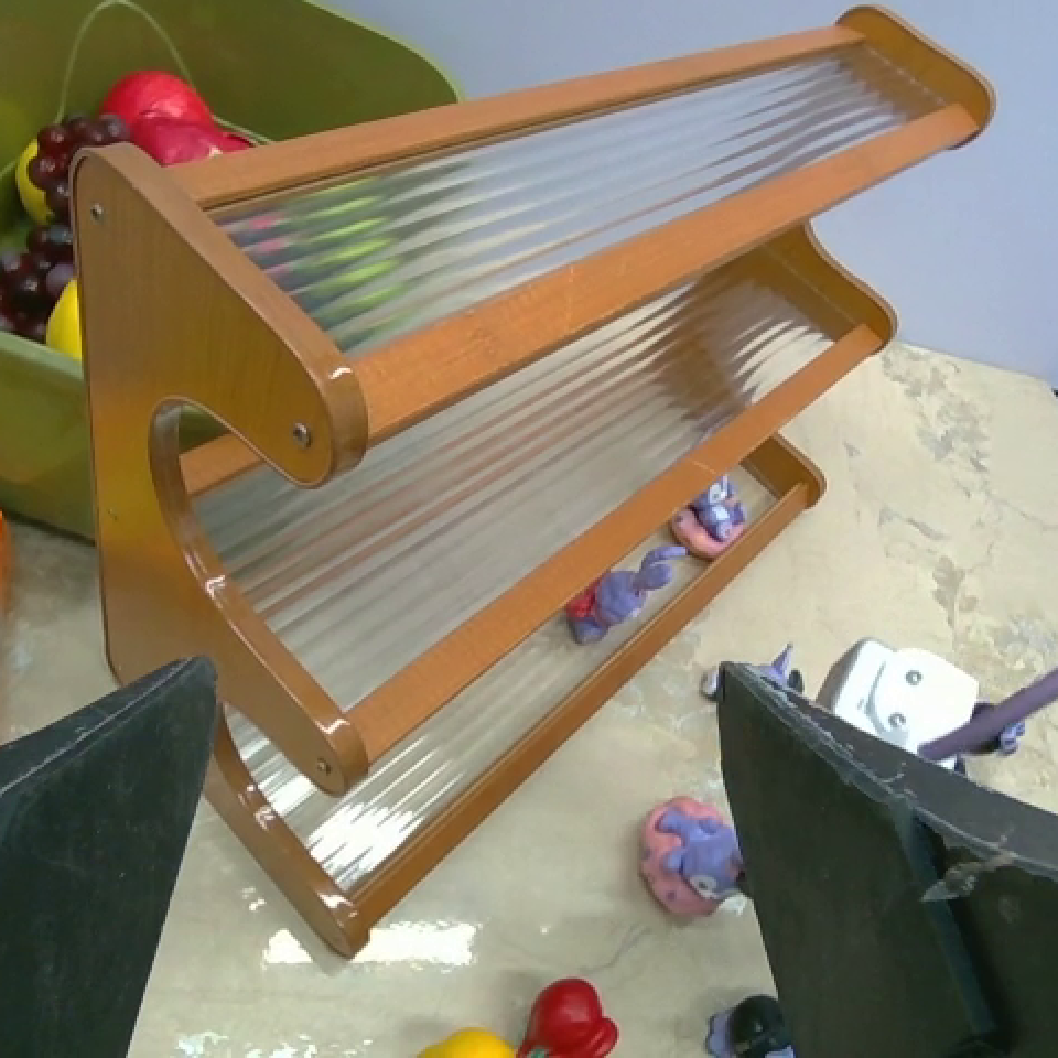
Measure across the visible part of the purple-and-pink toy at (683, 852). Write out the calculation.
True size ~ 5.8 cm
Opposite edges: (652, 814), (724, 900)
Size in the image = sqrt((724 - 652)**2 + (900 - 814)**2) = 112 px
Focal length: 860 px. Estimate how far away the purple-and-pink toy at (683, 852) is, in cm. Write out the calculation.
Depth = focal length * true size / size in the image = 860 * 5.8 / 112 = 44.5 cm
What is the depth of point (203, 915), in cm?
39.4
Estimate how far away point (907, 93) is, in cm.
47.7
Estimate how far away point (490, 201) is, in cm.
27.8
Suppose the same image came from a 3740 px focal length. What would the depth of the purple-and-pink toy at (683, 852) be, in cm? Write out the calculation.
Depth = focal length * true size / size in the image = 3740 * 5.8 / 112 = 193.7 cm
